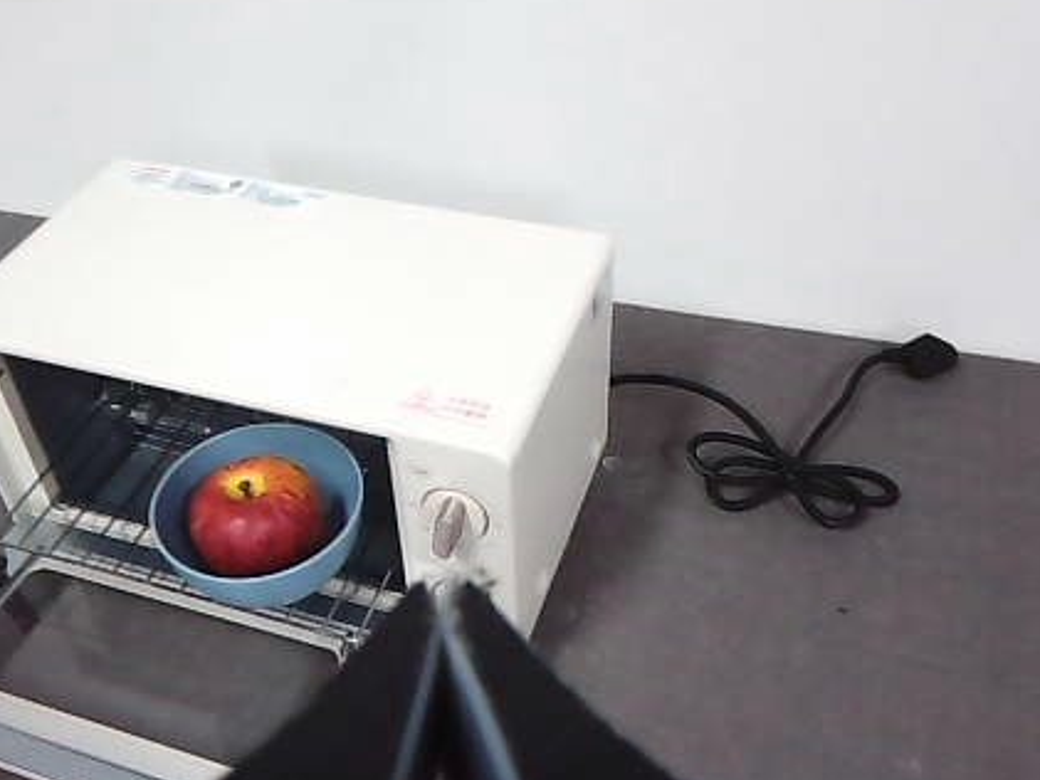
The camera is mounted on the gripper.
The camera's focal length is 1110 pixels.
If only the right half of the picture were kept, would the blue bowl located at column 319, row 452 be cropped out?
yes
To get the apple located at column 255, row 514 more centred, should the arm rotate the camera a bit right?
no
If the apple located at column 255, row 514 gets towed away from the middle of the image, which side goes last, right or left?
right
